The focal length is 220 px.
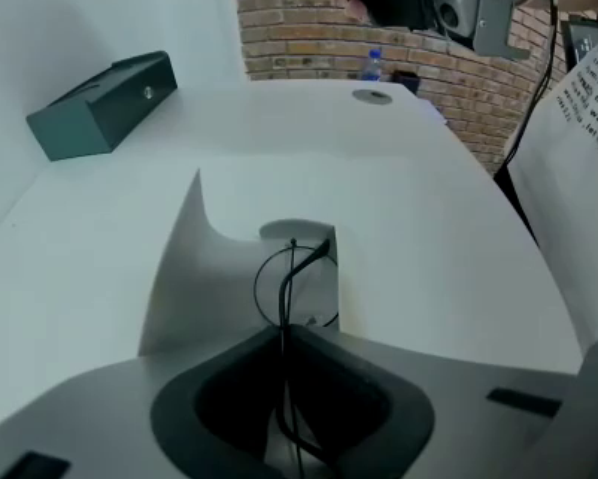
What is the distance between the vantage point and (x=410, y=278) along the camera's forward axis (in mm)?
148

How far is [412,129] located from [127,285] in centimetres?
36.4

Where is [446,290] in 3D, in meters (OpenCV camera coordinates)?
(0.103, 0.037, 0.143)

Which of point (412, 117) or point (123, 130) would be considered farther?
point (412, 117)

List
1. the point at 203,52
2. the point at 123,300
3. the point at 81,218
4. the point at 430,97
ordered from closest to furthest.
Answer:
the point at 123,300 → the point at 81,218 → the point at 203,52 → the point at 430,97

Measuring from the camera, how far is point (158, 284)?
0.14 meters

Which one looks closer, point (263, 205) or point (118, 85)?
point (263, 205)

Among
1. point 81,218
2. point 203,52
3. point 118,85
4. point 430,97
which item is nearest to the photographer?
point 81,218

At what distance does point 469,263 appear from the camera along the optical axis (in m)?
0.15

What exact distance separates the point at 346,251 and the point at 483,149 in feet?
5.20

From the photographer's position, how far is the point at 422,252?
6.33 inches

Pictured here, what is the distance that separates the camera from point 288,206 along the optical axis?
0.18 metres

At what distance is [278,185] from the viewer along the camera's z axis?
0.20m

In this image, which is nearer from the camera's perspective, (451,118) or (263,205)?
(263,205)

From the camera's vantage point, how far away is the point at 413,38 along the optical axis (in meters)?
0.68

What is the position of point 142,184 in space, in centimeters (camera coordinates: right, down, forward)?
(-16.3, -5.6, 20.0)

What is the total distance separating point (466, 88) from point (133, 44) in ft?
4.50

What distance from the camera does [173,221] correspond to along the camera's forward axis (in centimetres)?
17.2

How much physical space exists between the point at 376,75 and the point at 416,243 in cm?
90.7

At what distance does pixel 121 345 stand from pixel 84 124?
0.29m

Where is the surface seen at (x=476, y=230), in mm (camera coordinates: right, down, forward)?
(158, -5, 174)

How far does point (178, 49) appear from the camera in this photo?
0.52m

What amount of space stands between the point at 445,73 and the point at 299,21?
2.329 ft
